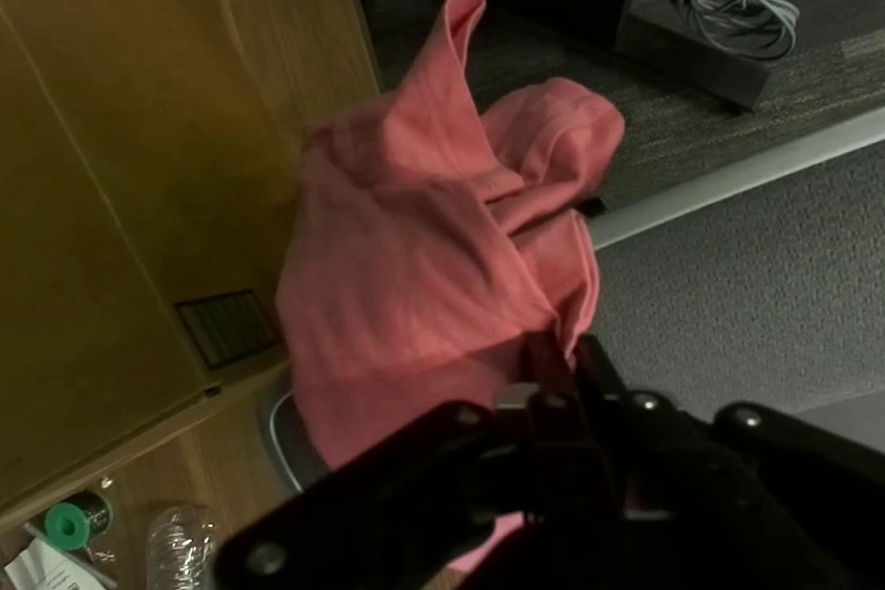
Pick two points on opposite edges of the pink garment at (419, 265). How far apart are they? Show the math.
True span ≈ 12.2 cm
Edge pixels: (295, 389), (593, 94)
Apparent span = sqrt((593 - 295)^2 + (389 - 94)^2) = 419 px
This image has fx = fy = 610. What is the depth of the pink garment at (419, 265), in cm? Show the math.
Depth = focal length * true span / apparent span = 610 * 12.2 / 419 = 17.8 cm
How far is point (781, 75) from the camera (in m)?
1.175
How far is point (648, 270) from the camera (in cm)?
17.2
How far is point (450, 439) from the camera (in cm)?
11.2
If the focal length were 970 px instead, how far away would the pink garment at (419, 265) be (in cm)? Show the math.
Depth = focal length * true span / apparent span = 970 * 12.2 / 419 = 28.2 cm
